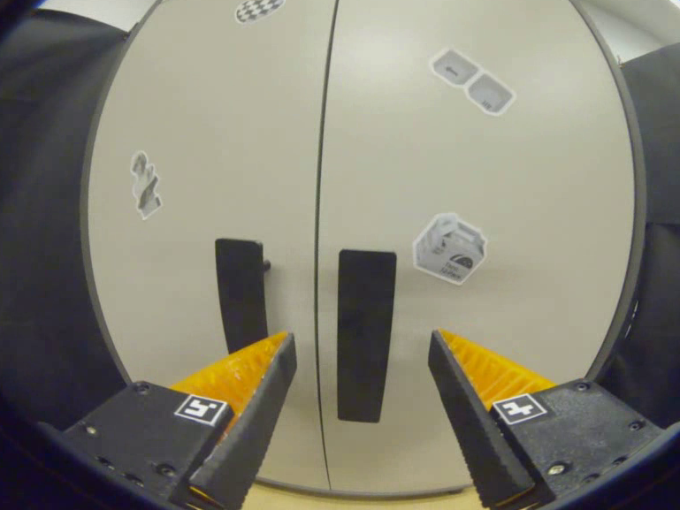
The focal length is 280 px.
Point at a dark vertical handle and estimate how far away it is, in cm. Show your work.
Pixel: (366, 271)
Edge pixels: (337, 335), (390, 337)
Apparent size = √((390 − 337)² + (337 − 335)²) = 53 px
True size ≈ 3.0 cm
Distance from the camera = focal length × true size / apparent size = 280 × 3.0 / 53 = 15.8 cm
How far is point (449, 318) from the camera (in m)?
0.175
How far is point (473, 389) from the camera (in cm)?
8.5
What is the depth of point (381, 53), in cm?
16.5
